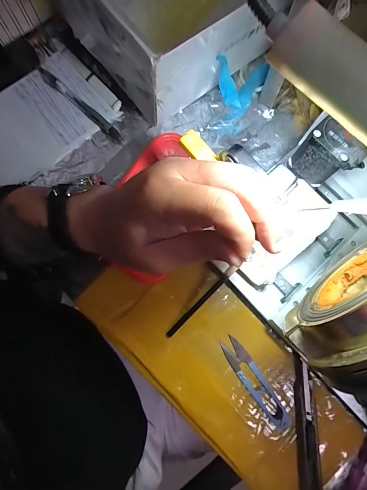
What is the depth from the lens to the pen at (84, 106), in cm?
36.0
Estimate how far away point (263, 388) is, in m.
0.299
